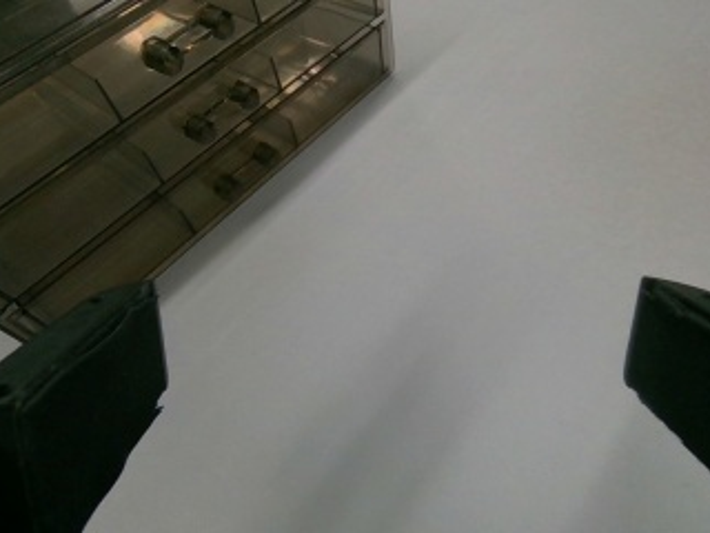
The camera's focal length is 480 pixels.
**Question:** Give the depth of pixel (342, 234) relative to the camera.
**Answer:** Around 229 mm.

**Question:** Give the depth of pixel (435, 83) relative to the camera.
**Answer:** Around 282 mm.

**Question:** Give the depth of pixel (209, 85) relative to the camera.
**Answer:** Around 196 mm.

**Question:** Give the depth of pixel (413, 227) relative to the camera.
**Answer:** Around 226 mm.

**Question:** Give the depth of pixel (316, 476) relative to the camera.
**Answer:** Around 171 mm.

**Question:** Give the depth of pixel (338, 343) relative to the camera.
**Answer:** Around 198 mm.

